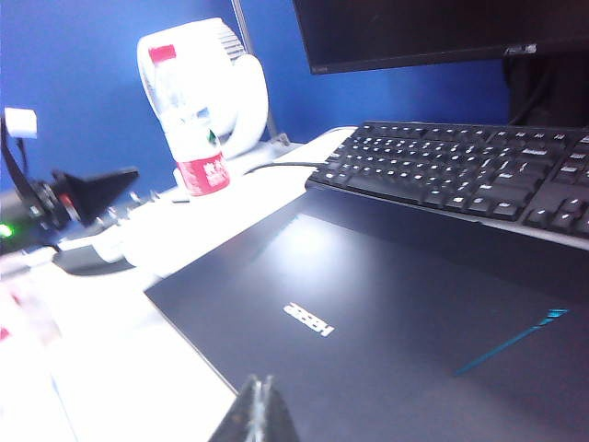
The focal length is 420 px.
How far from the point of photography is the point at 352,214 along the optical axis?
43.6 centimetres

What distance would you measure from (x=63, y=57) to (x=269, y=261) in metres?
0.612

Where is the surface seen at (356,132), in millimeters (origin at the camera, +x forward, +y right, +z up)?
(615, 84, 128)

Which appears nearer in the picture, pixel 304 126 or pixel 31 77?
pixel 31 77

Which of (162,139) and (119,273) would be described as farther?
(162,139)

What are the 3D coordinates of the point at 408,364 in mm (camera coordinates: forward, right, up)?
(256, 66, -88)

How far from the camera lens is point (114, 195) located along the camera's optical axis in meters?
0.448

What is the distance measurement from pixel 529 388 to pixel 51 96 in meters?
0.825

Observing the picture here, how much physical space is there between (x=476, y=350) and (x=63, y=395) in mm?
384

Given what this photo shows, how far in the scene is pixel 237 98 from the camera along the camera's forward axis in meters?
0.734

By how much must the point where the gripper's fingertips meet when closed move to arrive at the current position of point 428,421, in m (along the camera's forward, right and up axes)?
(0.126, 0.077, -0.069)

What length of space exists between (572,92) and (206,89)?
524mm

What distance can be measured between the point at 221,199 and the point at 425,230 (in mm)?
297

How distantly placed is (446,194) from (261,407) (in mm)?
381

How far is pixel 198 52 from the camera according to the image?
27.47 inches

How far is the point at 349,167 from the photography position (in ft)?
1.805

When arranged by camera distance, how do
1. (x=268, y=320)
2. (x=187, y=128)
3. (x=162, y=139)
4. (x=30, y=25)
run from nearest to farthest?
(x=268, y=320), (x=187, y=128), (x=30, y=25), (x=162, y=139)

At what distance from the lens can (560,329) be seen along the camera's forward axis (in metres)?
0.249

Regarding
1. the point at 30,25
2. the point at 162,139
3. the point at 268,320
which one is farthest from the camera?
the point at 162,139

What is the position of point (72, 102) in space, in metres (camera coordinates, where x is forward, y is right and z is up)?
(0.765, -0.414, 0.213)

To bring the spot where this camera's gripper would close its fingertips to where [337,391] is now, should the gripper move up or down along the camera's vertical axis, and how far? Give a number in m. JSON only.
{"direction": "down", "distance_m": 0.067}

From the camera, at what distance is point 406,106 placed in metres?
0.680

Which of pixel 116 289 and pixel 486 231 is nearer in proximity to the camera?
pixel 486 231

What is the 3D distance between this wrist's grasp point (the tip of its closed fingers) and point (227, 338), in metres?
0.235

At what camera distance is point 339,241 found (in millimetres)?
396

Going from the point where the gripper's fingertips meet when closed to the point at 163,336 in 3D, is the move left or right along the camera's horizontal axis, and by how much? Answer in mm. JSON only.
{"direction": "left", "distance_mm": 138}

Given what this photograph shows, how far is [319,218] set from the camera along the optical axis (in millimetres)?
445
